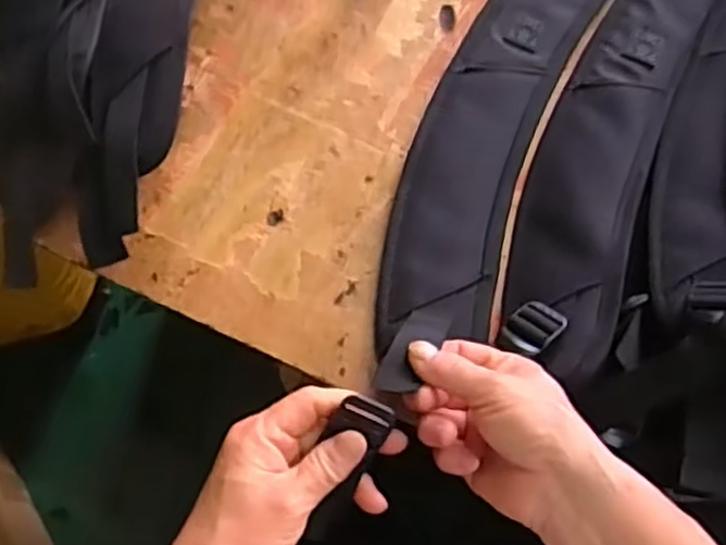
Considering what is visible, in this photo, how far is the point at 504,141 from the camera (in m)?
0.500

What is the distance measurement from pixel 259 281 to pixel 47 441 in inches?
30.87

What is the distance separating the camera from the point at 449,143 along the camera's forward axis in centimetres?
51.0

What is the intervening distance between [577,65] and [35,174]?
36.1cm

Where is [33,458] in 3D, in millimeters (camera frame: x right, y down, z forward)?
(-478, 270, 1106)

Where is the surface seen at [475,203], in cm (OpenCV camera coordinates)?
(7.3, -4.4, 49.3)

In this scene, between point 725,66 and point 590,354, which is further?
point 725,66

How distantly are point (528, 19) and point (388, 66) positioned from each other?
100mm

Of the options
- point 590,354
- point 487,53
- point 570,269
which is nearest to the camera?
point 590,354

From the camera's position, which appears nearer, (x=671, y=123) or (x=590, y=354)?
(x=590, y=354)

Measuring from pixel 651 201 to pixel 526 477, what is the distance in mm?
202

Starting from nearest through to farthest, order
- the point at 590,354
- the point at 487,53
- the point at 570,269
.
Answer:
the point at 590,354 < the point at 570,269 < the point at 487,53

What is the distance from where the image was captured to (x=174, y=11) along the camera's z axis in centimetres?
45.9

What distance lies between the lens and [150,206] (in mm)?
495

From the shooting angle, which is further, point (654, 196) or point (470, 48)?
point (470, 48)

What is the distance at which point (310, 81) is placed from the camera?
0.521 metres

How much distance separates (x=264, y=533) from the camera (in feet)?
1.184

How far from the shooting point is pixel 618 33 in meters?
0.520

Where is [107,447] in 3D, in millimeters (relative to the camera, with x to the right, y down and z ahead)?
(-378, 258, 1126)

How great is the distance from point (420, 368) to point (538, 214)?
0.153 metres

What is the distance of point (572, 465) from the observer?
13.94 inches

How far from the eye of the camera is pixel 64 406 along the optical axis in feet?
3.707

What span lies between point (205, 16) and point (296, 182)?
13.8cm
